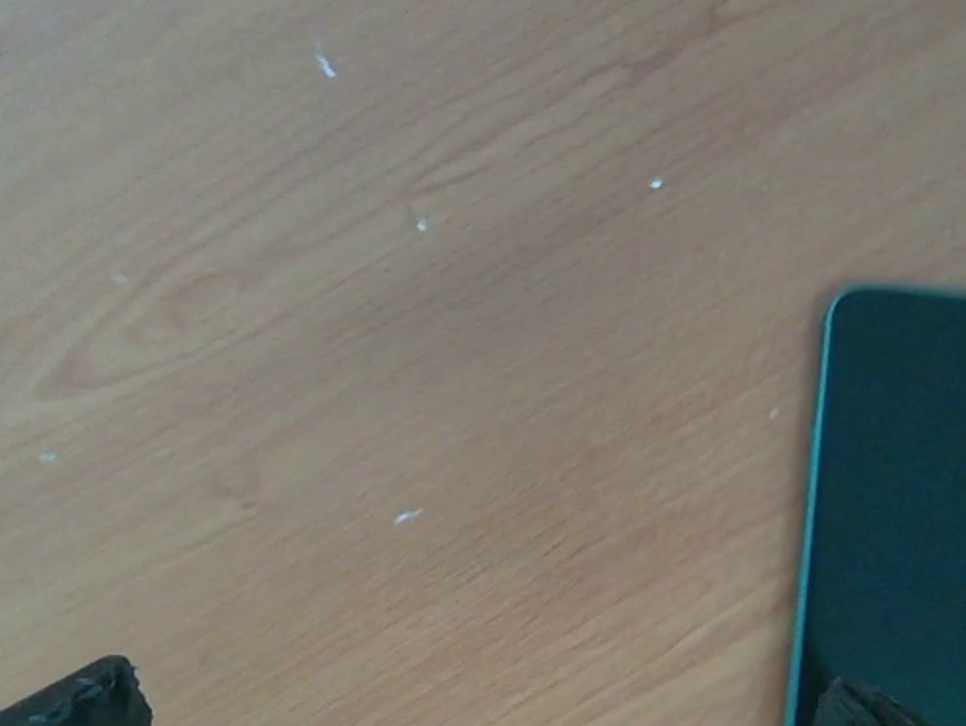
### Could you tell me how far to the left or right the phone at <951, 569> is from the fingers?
120 millimeters to the right or so.

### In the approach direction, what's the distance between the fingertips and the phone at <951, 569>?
Around 89 millimeters forward.

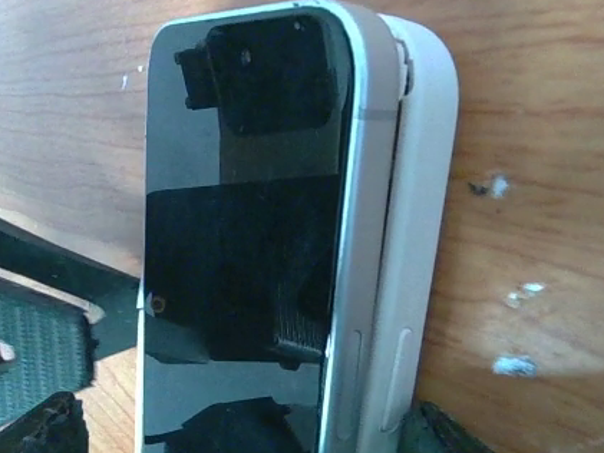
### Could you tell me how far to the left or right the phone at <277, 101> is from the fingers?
5 millimeters to the right or so.

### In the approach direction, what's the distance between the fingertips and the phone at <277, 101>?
Around 17 millimeters forward.

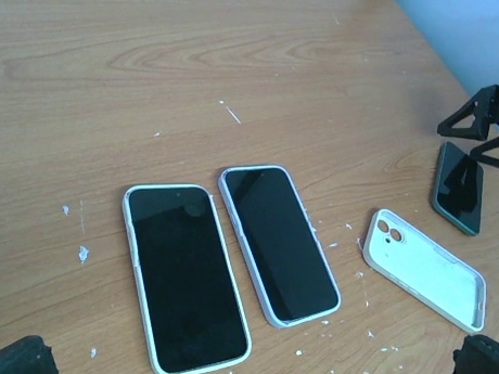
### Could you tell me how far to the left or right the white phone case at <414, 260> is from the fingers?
175 millimeters to the right or so.

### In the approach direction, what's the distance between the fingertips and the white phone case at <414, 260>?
Around 321 millimeters forward.

